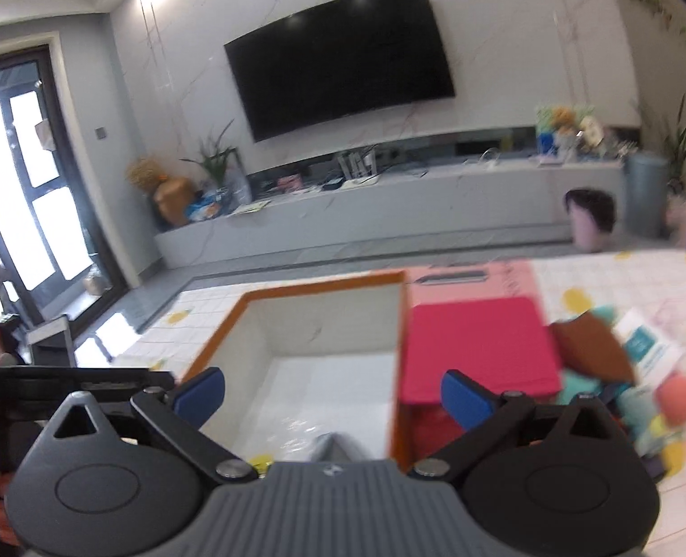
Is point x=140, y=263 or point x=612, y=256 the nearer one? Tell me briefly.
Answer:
Closer: point x=612, y=256
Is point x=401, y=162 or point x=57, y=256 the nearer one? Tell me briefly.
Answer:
Closer: point x=401, y=162
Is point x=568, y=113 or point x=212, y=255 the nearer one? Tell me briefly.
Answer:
Closer: point x=568, y=113
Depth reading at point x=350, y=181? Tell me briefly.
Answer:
1.80 meters, roughly.
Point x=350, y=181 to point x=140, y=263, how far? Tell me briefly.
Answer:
Around 1.74 meters.
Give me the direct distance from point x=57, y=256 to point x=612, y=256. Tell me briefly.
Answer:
approx 3.79 meters
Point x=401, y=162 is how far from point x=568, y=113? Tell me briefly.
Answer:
roughly 1.01 meters
